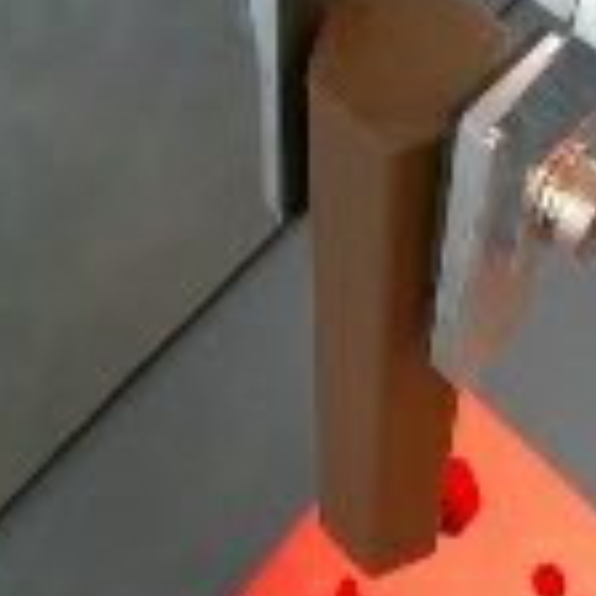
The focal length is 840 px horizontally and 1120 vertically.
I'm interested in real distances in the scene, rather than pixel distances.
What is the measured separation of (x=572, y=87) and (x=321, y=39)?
4.5 centimetres

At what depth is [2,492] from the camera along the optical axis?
0.433 meters

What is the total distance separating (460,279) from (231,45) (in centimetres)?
40.7

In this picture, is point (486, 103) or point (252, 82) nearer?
point (486, 103)

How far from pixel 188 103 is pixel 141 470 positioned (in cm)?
16.1

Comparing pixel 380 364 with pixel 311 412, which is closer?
pixel 380 364

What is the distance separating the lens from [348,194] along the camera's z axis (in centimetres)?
13.5

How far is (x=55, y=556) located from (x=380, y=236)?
0.343 m

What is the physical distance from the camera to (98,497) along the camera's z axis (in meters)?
0.443

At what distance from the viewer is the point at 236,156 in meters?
0.510

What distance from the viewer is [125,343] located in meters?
0.471

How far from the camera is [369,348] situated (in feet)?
0.488

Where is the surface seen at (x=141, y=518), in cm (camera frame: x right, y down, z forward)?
(-8.2, 8.8, 43.7)

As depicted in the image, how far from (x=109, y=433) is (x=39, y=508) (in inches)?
1.87

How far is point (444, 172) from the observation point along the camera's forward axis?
125mm

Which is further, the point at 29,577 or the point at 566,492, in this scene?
the point at 29,577

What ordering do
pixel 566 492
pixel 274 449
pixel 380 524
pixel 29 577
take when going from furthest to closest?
pixel 274 449 > pixel 29 577 > pixel 566 492 > pixel 380 524

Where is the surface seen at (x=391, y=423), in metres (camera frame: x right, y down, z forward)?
(0.018, 0.018, 0.160)

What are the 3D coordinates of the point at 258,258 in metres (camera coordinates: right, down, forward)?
(-0.024, -0.017, 0.522)

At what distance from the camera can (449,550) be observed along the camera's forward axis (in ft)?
1.216

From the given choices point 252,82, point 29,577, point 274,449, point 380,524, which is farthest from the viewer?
point 252,82

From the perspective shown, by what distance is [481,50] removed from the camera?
0.134 metres

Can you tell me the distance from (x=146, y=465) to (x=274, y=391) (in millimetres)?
78
